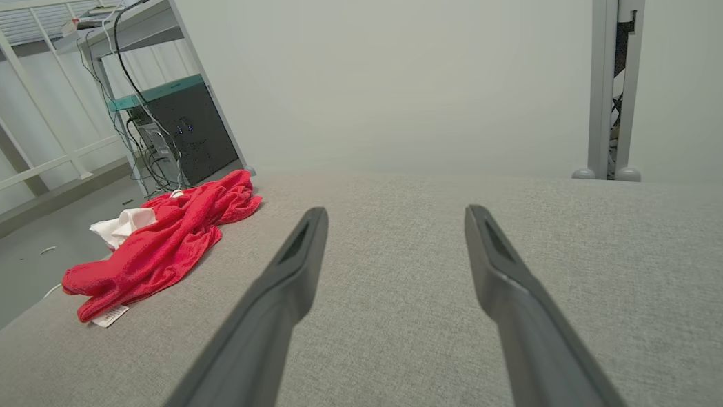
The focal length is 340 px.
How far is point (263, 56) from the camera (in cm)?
84.9
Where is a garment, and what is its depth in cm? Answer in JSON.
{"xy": [151, 263], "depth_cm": 35.2}
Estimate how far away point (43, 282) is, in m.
1.142
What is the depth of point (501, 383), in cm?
18.2
